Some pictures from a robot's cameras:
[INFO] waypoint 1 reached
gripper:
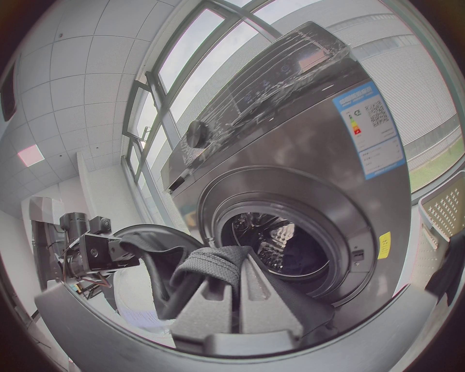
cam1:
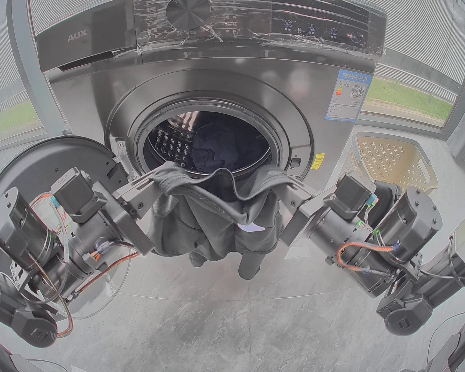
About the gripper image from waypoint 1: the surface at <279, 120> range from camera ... 15.6 cm.
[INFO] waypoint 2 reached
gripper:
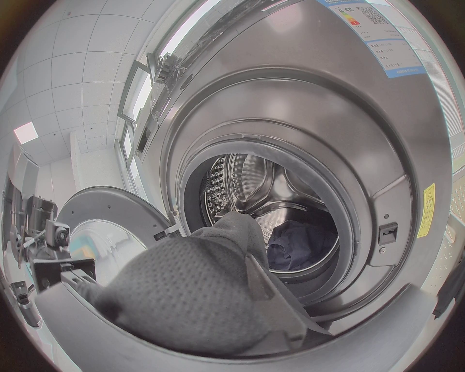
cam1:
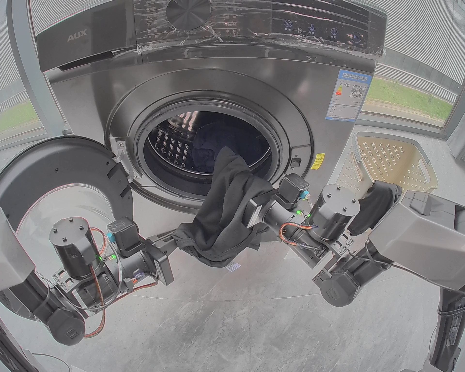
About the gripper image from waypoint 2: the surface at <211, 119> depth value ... 15.6 cm.
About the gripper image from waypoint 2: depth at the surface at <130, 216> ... 24.7 cm.
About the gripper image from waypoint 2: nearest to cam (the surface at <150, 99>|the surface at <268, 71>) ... The surface at <268, 71>.
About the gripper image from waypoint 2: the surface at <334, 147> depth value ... 8.9 cm.
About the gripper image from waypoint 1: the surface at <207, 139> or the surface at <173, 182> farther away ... The surface at <173, 182>.
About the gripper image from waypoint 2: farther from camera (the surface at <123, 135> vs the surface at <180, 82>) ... The surface at <123, 135>.
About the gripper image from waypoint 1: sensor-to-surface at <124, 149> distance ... 289.0 cm.
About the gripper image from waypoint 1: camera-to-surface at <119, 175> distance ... 298.8 cm.
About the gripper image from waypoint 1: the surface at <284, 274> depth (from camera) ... 35.0 cm.
